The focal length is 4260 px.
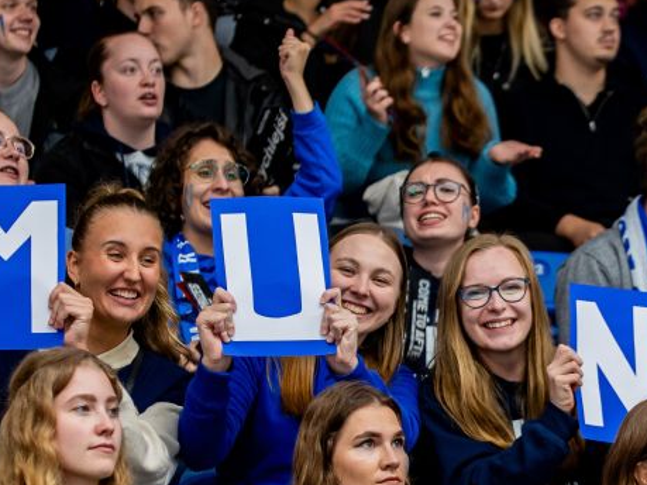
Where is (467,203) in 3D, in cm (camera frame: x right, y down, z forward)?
(48, -13, 1409)

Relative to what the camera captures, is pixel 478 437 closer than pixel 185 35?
Yes

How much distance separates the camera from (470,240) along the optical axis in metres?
12.9

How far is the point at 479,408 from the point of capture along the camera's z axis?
12.3 metres

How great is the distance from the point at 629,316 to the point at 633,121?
4.85 metres

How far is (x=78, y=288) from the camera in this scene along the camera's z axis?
12.5 metres

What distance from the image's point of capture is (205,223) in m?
13.5

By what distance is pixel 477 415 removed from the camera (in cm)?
1231

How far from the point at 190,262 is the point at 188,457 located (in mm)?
1733

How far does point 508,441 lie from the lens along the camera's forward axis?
12256 millimetres

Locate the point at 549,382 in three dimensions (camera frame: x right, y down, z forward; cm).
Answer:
(64, 40, 1212)

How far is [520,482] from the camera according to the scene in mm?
11669

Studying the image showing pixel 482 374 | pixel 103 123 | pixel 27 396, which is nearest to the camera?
pixel 27 396

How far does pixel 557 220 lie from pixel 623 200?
1.20 ft

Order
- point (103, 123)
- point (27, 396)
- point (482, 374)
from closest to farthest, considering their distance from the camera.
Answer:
1. point (27, 396)
2. point (482, 374)
3. point (103, 123)

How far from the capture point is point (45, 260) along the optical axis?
11.5 meters

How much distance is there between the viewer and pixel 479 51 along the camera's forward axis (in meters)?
17.6

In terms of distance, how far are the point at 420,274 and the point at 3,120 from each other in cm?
171

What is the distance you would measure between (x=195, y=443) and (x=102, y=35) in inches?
208

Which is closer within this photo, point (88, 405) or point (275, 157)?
point (88, 405)

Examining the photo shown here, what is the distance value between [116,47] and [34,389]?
14.1 feet

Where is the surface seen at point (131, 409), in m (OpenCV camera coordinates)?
(-0.52, 0.45, 11.48)
